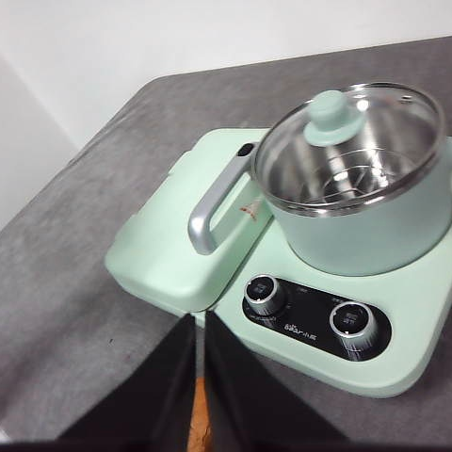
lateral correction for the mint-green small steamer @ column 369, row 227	right
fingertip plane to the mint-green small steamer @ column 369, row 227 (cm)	20.1
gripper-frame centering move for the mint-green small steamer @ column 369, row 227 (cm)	right: 13.2 / down: 4.9
